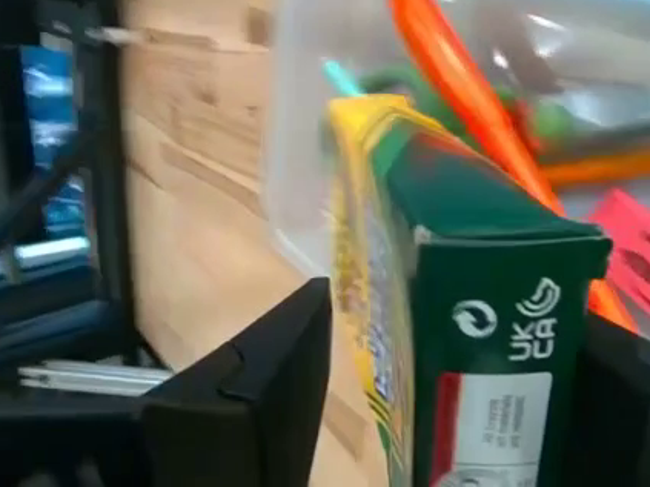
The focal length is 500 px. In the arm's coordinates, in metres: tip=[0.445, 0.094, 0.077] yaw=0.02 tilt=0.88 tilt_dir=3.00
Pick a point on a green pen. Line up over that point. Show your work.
Green pen: pixel (569, 128)
Going straight down, the gripper lands at: (601, 233)
Offset right in the picture ≈ -0.004 m
Offset up in the picture ≈ 0.034 m
Picture right, in the arm's axes = (cos(yaw), sin(yaw)) = (cos(0.02), sin(0.02)) = (1.000, 0.020)
Picture up, in the arm's axes = (-sin(yaw), cos(yaw)) = (-0.020, 1.000)
Move = offset right × picture right + offset up × picture up = -0.004 × (1.000, 0.020) + 0.034 × (-0.020, 1.000) = (-0.005, 0.034) m
Goal = tip + move = (0.445, 0.094) + (-0.005, 0.034) = (0.440, 0.128) m
Distance to move = √((-0.005)² + 0.034²) = 0.034 m
Lined up to begin with (within 0.02 m)? 0.034 ≥ 0.02, so no
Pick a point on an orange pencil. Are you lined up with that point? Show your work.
Orange pencil: pixel (467, 72)
Going straight down, the gripper lands at: (601, 233)
Offset right in the picture ≈ -0.033 m
Offset up in the picture ≈ 0.050 m
Picture right, in the arm's axes = (cos(yaw), sin(yaw)) = (cos(0.02), sin(0.02)) = (1.000, 0.020)
Picture up, in the arm's axes = (-sin(yaw), cos(yaw)) = (-0.020, 1.000)
Move = offset right × picture right + offset up × picture up = -0.033 × (1.000, 0.020) + 0.050 × (-0.020, 1.000) = (-0.034, 0.049) m
Goal = tip + move = (0.445, 0.094) + (-0.034, 0.049) = (0.411, 0.143) m
Distance to move = √((-0.034)² + 0.049²) = 0.060 m
Lined up (within 0.02 m)? 0.060 ≥ 0.02, so no
